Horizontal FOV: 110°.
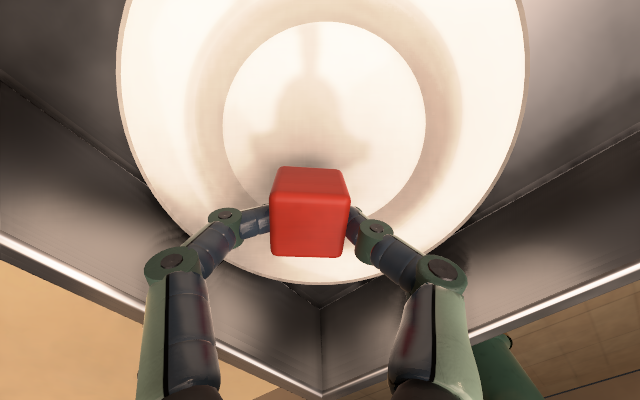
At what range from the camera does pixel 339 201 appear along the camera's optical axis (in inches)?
2.94

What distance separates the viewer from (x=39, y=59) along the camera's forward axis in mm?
91

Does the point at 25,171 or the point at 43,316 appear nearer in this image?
the point at 25,171

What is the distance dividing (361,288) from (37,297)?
0.25m

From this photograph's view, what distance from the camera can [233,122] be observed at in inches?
3.98

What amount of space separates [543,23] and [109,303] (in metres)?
0.20

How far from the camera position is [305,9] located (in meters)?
0.08

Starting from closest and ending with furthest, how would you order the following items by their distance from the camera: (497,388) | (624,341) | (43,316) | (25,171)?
(25,171) → (43,316) → (497,388) → (624,341)

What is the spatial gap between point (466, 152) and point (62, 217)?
162mm

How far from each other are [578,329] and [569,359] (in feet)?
1.77

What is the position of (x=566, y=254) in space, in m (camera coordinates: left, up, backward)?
(-0.107, -0.024, -0.099)

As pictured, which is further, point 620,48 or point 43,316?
point 43,316

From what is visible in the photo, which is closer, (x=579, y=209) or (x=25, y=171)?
(x=25, y=171)

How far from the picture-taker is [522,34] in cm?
7.8

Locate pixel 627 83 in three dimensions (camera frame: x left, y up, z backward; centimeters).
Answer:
(-14.0, 5.3, -10.3)

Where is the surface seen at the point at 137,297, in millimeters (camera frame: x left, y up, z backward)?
(69, -37, -86)

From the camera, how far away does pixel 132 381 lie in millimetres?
243

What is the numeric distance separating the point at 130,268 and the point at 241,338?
58 mm

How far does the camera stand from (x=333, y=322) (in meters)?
0.16

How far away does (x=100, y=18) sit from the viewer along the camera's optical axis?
8.6 cm

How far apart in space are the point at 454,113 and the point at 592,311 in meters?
2.83

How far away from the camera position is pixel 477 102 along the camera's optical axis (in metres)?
0.09

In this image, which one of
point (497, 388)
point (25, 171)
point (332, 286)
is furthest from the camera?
point (497, 388)
